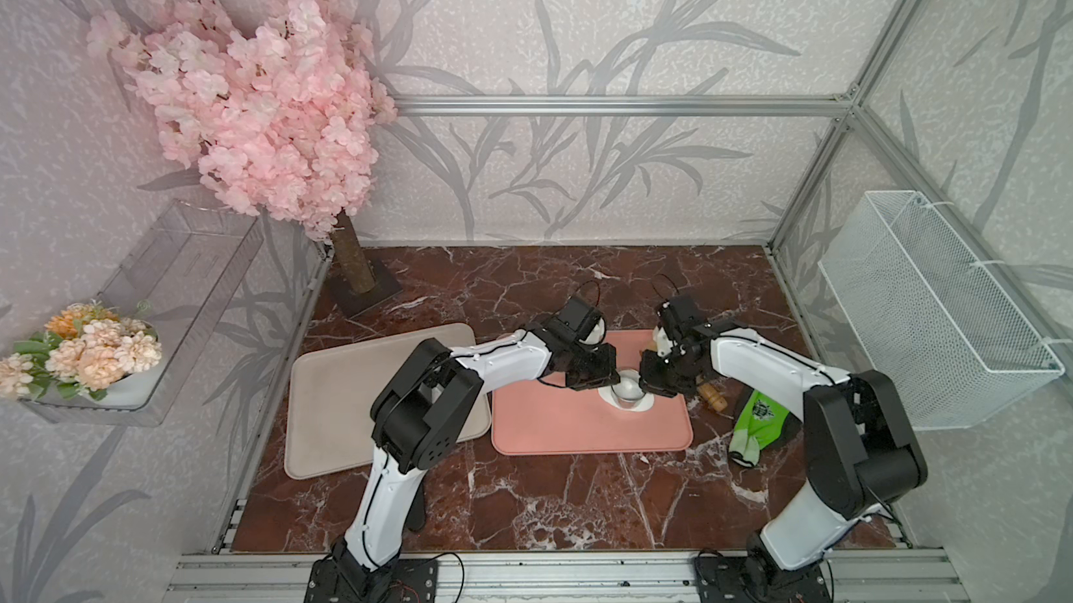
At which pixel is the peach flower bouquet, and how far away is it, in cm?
(88, 349), 50.3 cm
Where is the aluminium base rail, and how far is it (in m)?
(202, 585), 0.766 m
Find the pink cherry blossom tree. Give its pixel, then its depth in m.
(282, 114), 0.700 m
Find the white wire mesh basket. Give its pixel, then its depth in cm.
(960, 354), 60.9 cm
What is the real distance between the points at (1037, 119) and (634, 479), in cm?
78.6
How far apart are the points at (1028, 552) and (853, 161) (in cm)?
71.0
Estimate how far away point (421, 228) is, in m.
1.244
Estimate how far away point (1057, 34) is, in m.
0.615
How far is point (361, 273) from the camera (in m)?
1.089
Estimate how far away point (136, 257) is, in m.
0.691
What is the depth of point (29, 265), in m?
0.547
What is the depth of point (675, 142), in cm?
106.5
